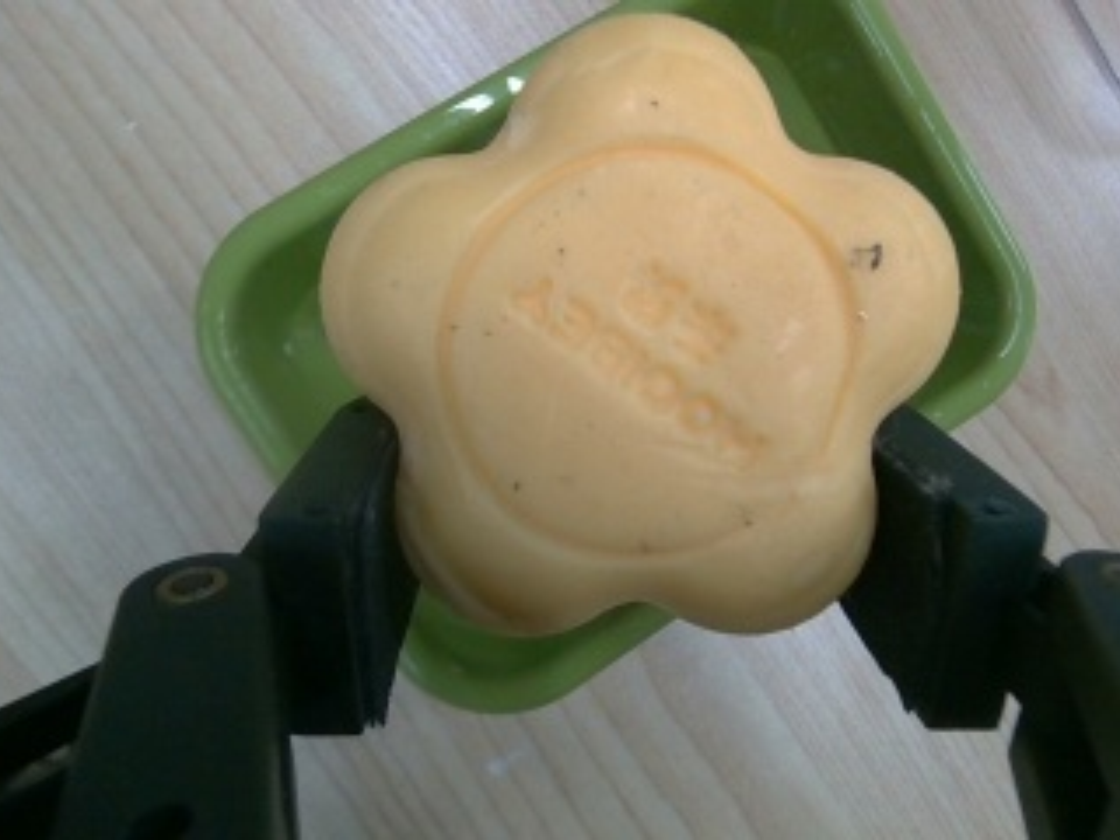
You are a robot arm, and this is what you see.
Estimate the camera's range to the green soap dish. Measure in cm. 12.0 centimetres.
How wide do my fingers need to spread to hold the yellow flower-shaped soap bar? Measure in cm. 6.1 centimetres.
